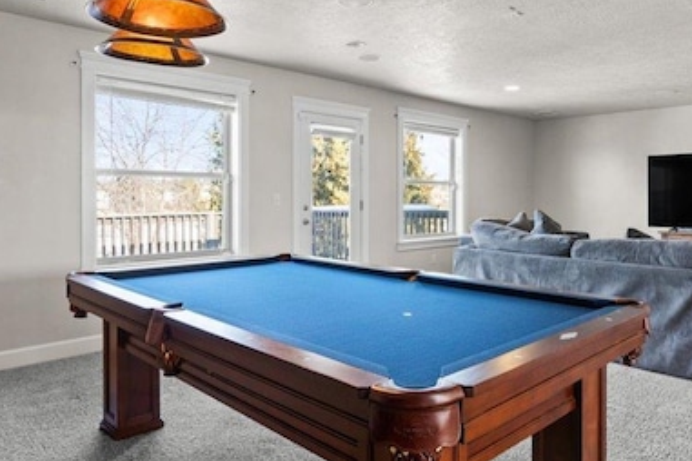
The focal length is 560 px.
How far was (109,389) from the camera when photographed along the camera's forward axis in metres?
3.01

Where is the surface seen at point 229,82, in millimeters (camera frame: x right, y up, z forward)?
(-1006, 1332, 5045)

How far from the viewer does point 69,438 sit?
9.86ft

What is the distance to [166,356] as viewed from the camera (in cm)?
212

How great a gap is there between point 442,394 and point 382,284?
158 cm

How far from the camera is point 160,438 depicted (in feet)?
9.69

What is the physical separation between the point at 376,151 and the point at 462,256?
2.02 meters

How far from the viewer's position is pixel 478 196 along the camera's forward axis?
758 centimetres

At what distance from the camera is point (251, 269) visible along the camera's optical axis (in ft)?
11.2

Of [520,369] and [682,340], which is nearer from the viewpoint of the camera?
[520,369]

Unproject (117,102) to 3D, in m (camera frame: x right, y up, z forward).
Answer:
(-1.78, 1.04, 4.65)

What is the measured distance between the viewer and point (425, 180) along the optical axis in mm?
7006

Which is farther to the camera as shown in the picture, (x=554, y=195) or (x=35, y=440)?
(x=554, y=195)

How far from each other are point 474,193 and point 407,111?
1.69m

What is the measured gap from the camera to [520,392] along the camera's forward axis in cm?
144

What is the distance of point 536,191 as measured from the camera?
843 cm

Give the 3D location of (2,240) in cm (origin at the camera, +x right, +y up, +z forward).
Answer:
(-228, -4, 417)

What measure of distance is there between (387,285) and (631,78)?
4.09 meters

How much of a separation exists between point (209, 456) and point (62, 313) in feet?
7.42

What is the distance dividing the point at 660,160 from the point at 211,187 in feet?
17.7

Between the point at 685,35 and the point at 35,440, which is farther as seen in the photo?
the point at 685,35

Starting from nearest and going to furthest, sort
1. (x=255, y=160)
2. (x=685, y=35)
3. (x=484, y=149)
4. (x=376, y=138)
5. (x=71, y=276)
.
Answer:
(x=71, y=276), (x=685, y=35), (x=255, y=160), (x=376, y=138), (x=484, y=149)

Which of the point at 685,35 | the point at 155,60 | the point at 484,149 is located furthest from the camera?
the point at 484,149
